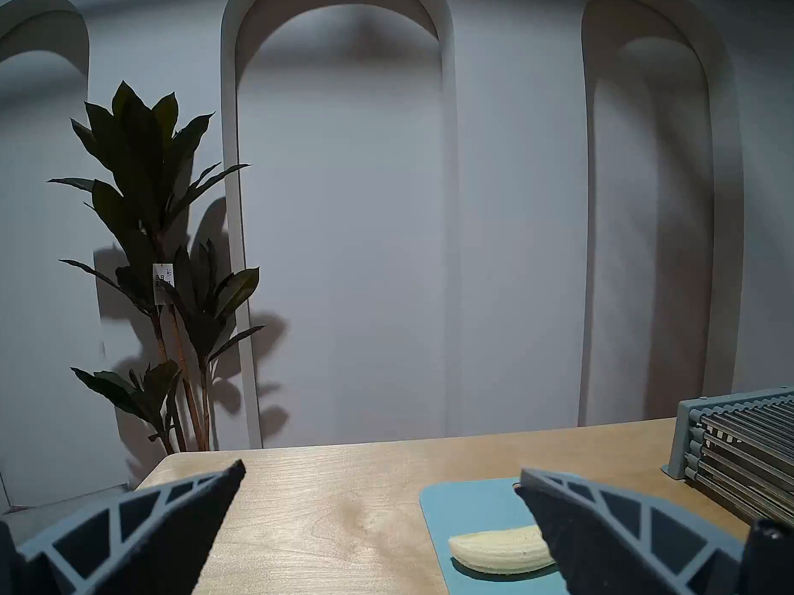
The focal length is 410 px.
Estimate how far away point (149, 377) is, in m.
1.135
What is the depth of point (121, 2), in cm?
115.9
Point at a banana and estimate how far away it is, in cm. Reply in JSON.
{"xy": [501, 549], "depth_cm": 31.1}
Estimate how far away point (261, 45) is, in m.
1.422
